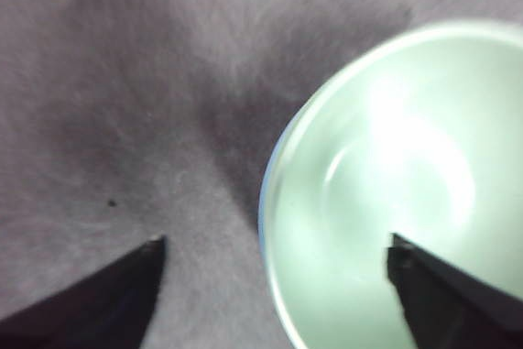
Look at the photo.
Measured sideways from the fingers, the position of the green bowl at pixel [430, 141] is 3.2 inches to the right.
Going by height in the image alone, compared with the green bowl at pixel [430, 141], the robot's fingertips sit lower.
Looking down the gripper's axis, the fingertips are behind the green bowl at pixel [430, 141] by 3.8 inches.
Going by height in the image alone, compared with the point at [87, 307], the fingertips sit higher.
